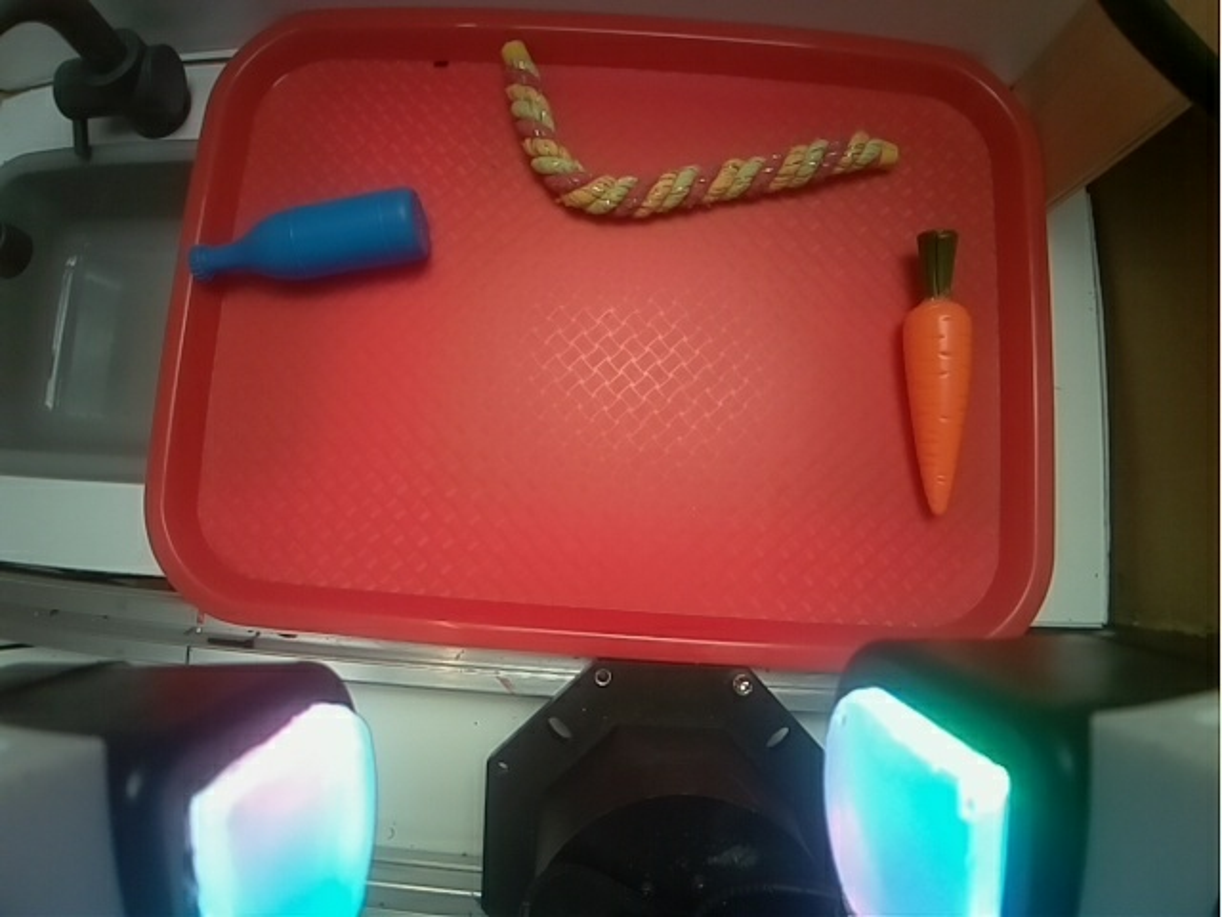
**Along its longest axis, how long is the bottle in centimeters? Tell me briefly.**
around 11.5 cm

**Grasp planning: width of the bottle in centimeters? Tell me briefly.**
Around 3.3 cm, I'd say.

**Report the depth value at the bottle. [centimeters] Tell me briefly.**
28.1 cm or so.

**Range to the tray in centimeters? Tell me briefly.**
I'd say 29.2 cm.

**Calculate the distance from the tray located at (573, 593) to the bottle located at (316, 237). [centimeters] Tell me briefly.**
Around 20.0 cm, point to point.

